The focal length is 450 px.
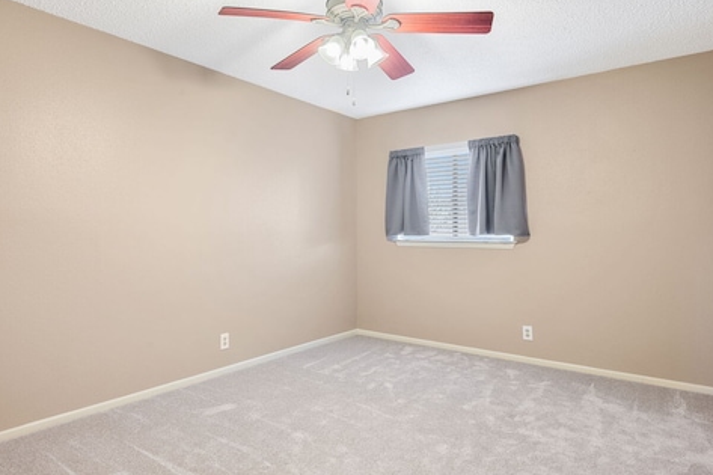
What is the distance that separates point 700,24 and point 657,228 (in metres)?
1.39

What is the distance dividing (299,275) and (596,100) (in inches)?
116

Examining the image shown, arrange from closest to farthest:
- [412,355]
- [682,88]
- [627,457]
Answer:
[627,457] < [682,88] < [412,355]

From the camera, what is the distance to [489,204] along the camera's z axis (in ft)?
13.8

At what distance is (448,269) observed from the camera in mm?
4478

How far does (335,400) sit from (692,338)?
259 centimetres

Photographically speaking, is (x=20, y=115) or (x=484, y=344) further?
(x=484, y=344)

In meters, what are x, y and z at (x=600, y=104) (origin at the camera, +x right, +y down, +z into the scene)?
(1.94, -1.06, 3.69)

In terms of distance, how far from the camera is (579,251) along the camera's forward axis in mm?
3813

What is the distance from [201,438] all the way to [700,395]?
10.9 feet

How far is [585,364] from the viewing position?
378 cm

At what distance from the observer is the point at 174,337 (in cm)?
329

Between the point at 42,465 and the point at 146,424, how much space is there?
1.87 feet

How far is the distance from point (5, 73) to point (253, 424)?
245 cm

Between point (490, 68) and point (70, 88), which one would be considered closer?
point (70, 88)

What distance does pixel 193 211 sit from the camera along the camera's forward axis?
3415mm

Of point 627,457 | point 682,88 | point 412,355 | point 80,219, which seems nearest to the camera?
point 627,457

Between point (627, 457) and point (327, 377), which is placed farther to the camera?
point (327, 377)

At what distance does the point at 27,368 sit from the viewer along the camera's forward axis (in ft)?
8.26

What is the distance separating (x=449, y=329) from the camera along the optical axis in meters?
4.46

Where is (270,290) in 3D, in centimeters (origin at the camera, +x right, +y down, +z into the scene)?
(-78, 48, 407)

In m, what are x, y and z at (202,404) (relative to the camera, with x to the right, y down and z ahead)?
(-1.02, 1.11, 2.98)

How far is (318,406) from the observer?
2981 mm
